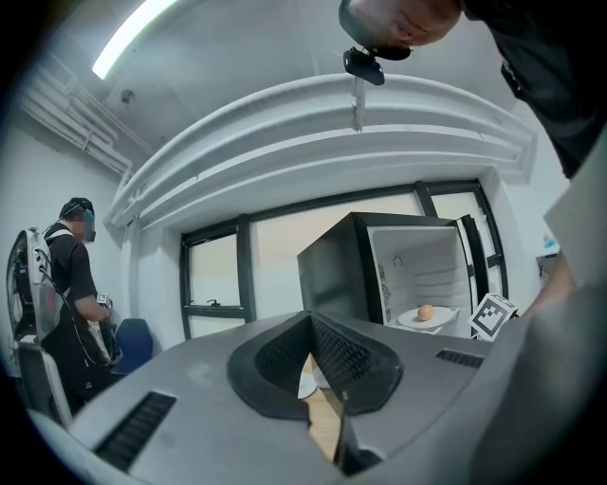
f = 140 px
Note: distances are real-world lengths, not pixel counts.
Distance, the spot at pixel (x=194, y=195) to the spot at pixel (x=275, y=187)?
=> 32.5 inches
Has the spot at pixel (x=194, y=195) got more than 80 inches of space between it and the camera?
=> no
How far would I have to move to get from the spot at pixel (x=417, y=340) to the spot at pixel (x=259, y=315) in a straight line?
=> 51.6 inches
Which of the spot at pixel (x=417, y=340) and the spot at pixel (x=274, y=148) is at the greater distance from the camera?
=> the spot at pixel (x=274, y=148)
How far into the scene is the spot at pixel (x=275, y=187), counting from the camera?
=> 39.5 inches
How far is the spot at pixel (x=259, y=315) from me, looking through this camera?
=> 44.5 inches
